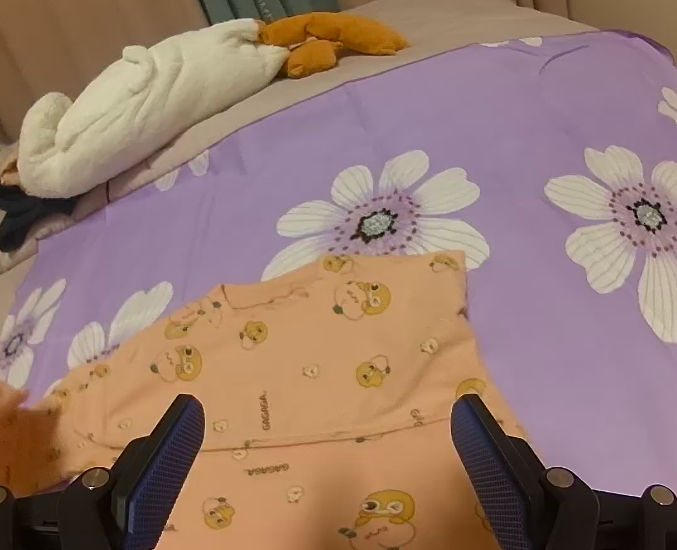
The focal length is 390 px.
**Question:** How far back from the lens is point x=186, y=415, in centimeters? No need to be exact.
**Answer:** It's 10 cm away.

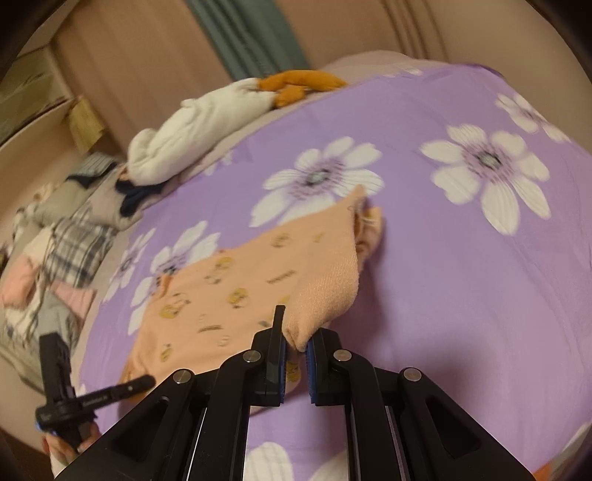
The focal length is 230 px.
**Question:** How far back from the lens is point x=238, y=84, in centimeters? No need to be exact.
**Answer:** It's 58 cm away.

